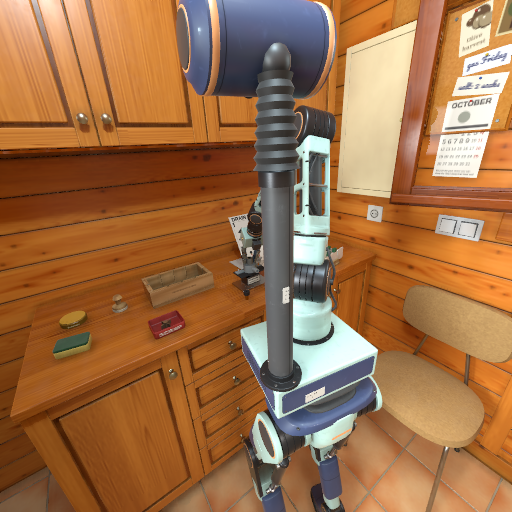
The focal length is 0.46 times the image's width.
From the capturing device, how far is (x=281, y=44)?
309mm

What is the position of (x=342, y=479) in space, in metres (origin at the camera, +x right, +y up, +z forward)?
(0.414, -1.070, 1.201)

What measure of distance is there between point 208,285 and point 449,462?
1.475 meters

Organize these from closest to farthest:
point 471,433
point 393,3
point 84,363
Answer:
point 84,363 → point 471,433 → point 393,3

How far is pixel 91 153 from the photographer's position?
3.414ft

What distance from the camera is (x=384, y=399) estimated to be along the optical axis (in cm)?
105.7

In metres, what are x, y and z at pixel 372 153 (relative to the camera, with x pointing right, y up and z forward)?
(0.578, 0.508, 1.244)

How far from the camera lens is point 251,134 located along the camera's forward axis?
1106 millimetres

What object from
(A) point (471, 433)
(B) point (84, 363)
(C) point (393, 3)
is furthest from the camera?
(C) point (393, 3)

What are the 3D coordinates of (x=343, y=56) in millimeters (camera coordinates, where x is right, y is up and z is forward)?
(449, 1023, 1287)

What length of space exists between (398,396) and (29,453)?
1783 millimetres

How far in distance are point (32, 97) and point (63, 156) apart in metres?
0.329

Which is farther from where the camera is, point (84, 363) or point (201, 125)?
point (201, 125)

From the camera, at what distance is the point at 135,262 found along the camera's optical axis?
4.158 feet

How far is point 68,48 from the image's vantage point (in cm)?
71.0

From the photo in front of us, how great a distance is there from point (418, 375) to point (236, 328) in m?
0.865

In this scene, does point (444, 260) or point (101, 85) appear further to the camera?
point (444, 260)

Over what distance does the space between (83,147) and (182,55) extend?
0.680 metres

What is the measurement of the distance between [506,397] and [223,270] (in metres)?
1.381

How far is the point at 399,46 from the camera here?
3.398ft

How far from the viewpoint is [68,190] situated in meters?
1.033

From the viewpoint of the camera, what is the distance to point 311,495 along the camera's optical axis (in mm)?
1140
